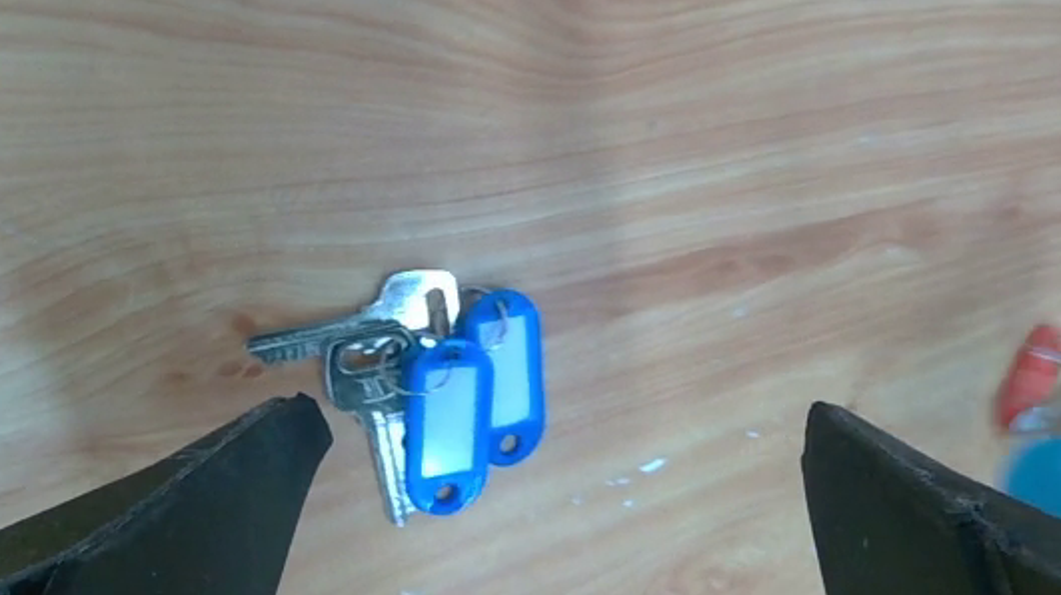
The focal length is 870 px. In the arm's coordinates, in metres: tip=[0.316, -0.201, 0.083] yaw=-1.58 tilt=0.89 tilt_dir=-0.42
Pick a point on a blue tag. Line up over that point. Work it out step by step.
Blue tag: at (500, 322)
Going straight down, the gripper lands at: (421, 362)
Error right in the picture: about 0.022 m
Error up in the picture: about 0.009 m
Picture right, in the arm's axes = (cos(yaw), sin(yaw)) = (cos(-1.58), sin(-1.58)) = (-0.009, -1.000)
Picture up, in the arm's axes = (-sin(yaw), cos(yaw)) = (1.000, -0.009)
Move = error right * picture right + error up * picture up = 0.022 * (-0.009, -1.000) + 0.009 * (1.000, -0.009) = (0.009, -0.022) m
Goal = tip + move = (0.316, -0.201) + (0.009, -0.022) = (0.325, -0.223) m
Length of the move = sqrt(0.009^2 + (-0.022)^2) = 0.024 m
Lined up before moving (within 0.02 m)? 0.024 >= 0.02, so no
